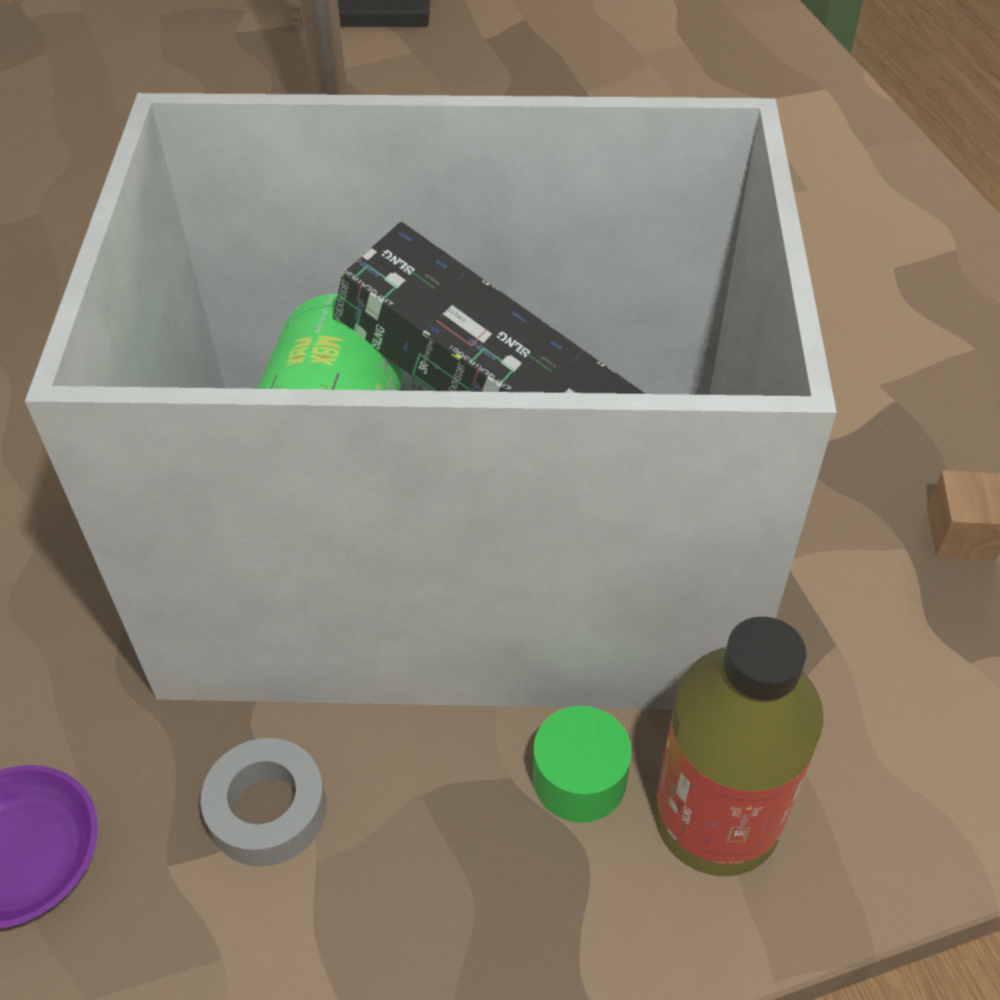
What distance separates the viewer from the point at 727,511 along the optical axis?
503 millimetres

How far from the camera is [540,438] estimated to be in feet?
1.548

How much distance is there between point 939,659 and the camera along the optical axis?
64.5 cm

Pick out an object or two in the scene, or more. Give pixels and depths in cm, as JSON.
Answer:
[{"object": "bottle", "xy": [738, 749], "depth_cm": 49.1}, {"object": "block", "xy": [966, 515], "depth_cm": 66.4}]

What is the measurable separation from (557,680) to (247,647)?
0.150 m

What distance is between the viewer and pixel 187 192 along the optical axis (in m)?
0.623

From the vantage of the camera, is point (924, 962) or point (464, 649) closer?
point (464, 649)

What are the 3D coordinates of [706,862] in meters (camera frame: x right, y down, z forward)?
(0.094, 0.164, 0.565)

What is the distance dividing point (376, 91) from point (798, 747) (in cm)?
67.1

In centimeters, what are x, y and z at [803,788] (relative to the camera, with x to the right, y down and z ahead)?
(14.6, 13.9, 60.1)

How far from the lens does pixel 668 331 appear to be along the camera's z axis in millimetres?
688

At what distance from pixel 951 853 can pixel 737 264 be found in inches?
11.92

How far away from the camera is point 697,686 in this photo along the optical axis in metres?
0.505

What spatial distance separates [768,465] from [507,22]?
681mm

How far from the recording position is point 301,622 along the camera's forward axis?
0.575 meters

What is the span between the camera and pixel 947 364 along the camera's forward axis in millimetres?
780

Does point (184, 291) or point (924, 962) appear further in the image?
point (924, 962)

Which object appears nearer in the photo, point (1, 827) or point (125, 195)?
point (125, 195)
